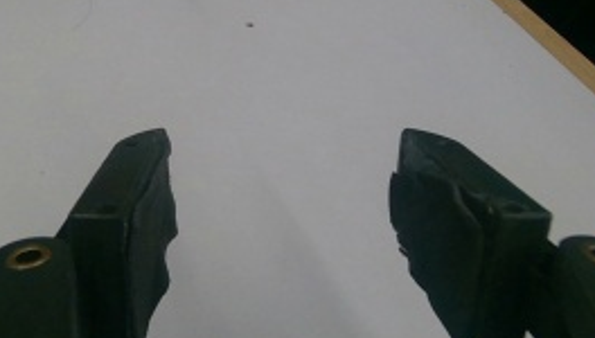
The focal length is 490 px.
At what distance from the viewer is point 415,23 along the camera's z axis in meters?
0.350

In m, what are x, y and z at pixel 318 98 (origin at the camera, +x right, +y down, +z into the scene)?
(0.011, -0.038, 0.263)

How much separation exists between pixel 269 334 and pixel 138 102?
113 millimetres

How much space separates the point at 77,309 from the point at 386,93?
0.253m

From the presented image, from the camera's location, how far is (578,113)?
1.180 feet

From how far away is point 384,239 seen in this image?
223 mm

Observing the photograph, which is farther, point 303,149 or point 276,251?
point 303,149

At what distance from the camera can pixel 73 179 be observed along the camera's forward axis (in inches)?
7.05

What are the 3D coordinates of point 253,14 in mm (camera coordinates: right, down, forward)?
(-26, -91, 284)

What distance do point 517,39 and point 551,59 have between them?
0.030m

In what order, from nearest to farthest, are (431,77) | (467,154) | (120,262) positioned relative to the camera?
(120,262) < (467,154) < (431,77)

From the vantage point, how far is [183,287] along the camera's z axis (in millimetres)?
173

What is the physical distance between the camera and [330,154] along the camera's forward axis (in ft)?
0.791

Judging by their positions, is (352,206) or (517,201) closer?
(517,201)

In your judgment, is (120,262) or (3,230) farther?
(3,230)

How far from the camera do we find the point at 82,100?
201 mm

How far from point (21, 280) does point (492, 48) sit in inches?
14.66

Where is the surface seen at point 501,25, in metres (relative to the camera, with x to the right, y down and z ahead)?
(0.159, -0.113, 0.399)

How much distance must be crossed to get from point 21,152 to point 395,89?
8.06 inches

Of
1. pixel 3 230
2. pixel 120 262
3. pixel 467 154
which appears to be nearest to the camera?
pixel 120 262

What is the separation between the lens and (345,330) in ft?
0.624

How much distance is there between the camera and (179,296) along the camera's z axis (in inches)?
6.73

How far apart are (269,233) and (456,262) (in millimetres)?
124
